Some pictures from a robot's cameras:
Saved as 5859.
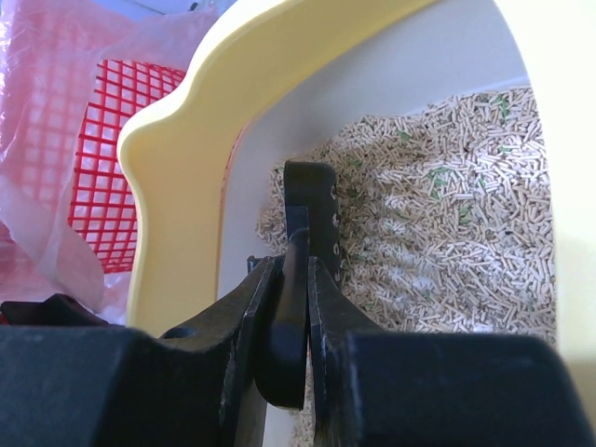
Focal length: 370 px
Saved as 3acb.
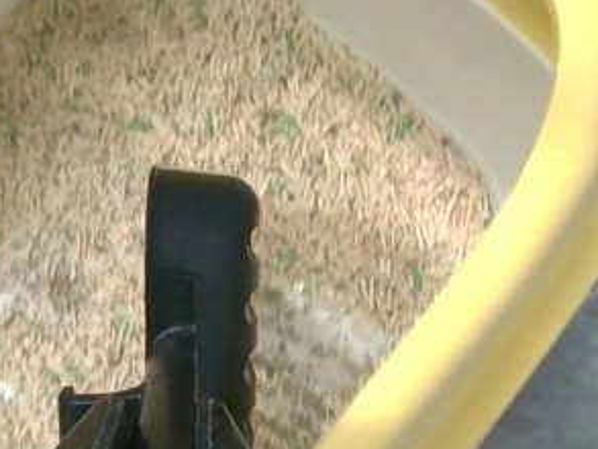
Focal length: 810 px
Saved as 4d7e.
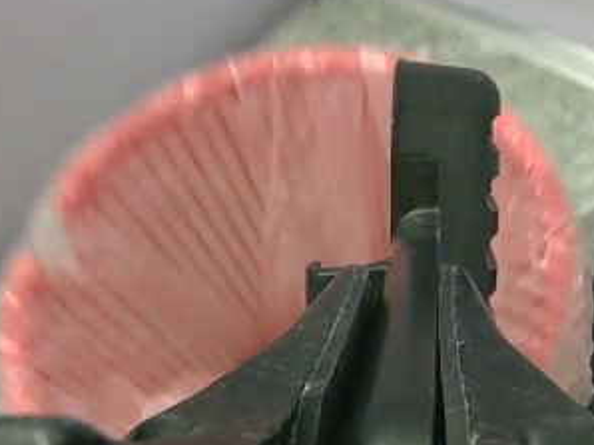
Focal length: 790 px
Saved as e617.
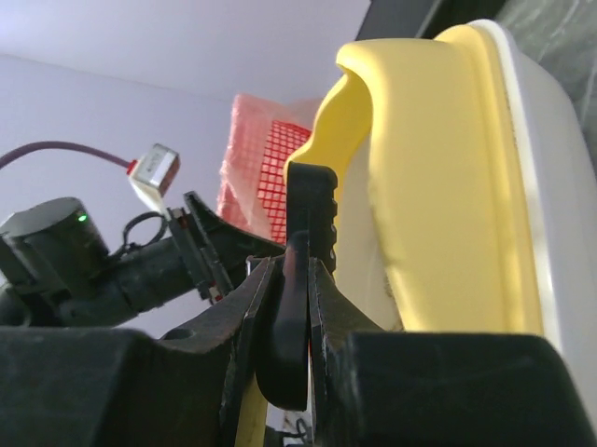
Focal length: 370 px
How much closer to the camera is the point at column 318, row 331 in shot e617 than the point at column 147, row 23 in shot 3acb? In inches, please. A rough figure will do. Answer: 11 in
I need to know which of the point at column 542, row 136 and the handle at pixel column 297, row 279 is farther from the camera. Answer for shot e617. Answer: the point at column 542, row 136
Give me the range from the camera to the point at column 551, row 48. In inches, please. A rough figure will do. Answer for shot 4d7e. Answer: 27 in
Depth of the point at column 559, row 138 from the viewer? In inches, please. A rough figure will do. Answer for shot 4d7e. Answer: 25 in
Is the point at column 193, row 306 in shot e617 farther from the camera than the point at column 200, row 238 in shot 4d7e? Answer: yes
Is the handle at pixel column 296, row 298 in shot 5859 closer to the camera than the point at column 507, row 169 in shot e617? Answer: yes
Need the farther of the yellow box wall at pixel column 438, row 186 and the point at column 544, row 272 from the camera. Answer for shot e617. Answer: the yellow box wall at pixel column 438, row 186
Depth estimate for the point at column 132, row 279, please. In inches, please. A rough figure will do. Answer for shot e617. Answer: 12 in
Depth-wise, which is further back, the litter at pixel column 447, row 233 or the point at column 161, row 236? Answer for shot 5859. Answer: the point at column 161, row 236
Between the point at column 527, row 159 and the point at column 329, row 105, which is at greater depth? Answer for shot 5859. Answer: the point at column 329, row 105
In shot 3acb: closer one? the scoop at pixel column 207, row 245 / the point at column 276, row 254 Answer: the scoop at pixel column 207, row 245
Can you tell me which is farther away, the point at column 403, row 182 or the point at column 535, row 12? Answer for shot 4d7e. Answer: the point at column 535, row 12
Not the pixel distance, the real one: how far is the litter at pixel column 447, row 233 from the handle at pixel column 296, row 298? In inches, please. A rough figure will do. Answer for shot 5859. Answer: 5 in
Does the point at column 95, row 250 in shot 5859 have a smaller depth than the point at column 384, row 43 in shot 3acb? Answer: yes
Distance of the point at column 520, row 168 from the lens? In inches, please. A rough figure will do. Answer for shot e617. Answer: 7 in
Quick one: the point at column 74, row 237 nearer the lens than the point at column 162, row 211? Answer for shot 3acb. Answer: no
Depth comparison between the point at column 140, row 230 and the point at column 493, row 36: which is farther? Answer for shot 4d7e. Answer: the point at column 493, row 36
